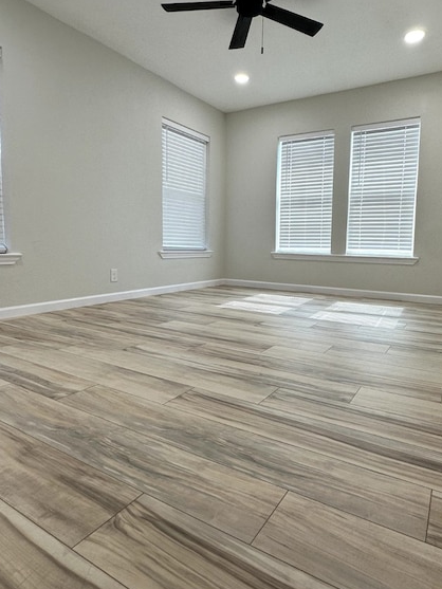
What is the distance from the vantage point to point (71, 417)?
1282 mm

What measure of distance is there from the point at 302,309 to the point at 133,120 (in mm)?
2587

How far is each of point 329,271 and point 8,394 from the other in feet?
11.7

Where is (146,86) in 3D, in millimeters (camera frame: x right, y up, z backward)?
(-764, 2225, -3617)

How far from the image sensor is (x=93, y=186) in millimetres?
3272

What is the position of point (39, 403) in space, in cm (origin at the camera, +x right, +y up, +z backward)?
(-67, -40, -139)

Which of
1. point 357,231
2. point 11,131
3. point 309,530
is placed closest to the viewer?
point 309,530

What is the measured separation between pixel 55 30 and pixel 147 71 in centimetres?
97

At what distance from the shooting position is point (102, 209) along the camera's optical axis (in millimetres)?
3378

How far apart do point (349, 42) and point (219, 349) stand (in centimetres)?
295

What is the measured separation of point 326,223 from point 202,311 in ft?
6.80

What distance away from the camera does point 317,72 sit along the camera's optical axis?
11.2 feet

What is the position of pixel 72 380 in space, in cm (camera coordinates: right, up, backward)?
(-64, -37, -162)

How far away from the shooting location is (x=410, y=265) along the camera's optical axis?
3.67 meters

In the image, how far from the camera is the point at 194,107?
13.8 ft

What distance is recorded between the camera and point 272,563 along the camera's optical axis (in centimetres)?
68

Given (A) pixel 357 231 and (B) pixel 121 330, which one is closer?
(B) pixel 121 330

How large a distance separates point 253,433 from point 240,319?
5.58ft

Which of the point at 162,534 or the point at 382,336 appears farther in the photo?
the point at 382,336

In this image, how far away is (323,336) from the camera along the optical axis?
89.7 inches

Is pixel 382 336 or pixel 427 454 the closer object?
pixel 427 454

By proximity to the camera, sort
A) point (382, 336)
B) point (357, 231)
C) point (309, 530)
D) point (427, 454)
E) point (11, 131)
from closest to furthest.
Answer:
point (309, 530), point (427, 454), point (382, 336), point (11, 131), point (357, 231)

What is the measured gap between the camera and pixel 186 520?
80 cm
